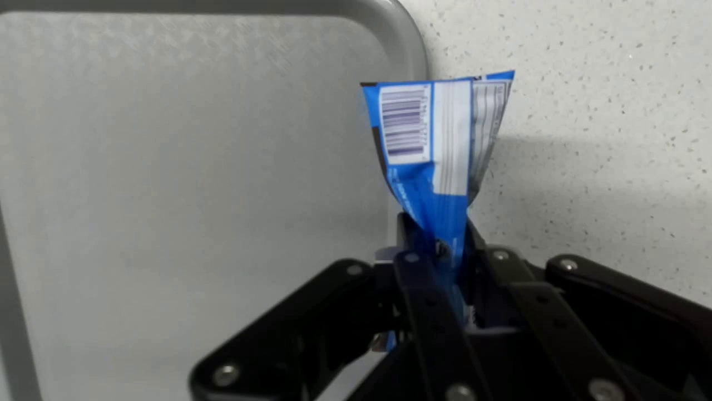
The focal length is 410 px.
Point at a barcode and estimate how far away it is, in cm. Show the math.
Pixel: (404, 99)
Endpoints: (405, 85), (405, 163)
Size in the image = 163 - 85 = 78 px
Real size ≈ 2.7 cm
Distance from the camera = focal length · real size / size in the image = 410 · 2.7 / 78 = 14.2 cm
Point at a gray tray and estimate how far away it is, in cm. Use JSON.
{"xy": [193, 187], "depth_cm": 27.3}
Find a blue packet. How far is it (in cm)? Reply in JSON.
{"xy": [436, 117], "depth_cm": 13.8}
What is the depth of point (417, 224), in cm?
14.8
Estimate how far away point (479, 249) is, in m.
0.13
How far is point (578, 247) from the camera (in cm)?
28.1
